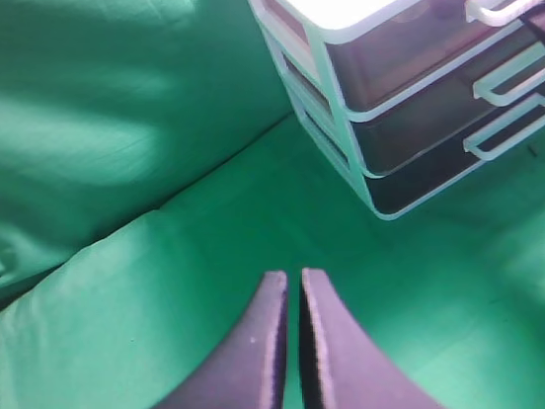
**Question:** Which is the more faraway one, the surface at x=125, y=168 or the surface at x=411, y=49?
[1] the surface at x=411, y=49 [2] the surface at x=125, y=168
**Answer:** [2] the surface at x=125, y=168

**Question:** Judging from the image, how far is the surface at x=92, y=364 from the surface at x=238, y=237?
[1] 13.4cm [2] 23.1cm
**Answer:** [2] 23.1cm

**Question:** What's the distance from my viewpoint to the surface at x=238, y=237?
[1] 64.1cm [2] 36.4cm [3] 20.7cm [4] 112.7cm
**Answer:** [1] 64.1cm

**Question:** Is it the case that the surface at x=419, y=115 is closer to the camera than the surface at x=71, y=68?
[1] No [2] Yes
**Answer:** [2] Yes

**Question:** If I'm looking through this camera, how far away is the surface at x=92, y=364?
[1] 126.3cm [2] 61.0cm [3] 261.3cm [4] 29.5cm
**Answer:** [2] 61.0cm

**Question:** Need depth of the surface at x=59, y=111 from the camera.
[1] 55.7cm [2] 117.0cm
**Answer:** [1] 55.7cm

